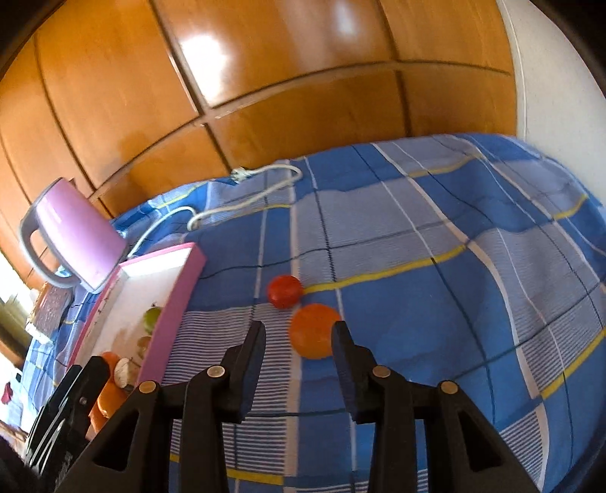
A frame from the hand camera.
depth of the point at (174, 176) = 0.45 meters
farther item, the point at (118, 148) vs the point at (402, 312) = the point at (118, 148)
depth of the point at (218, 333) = 0.21 meters
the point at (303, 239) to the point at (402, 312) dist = 0.14 meters
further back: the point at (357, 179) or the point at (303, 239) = the point at (357, 179)
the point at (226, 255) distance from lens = 0.28 meters
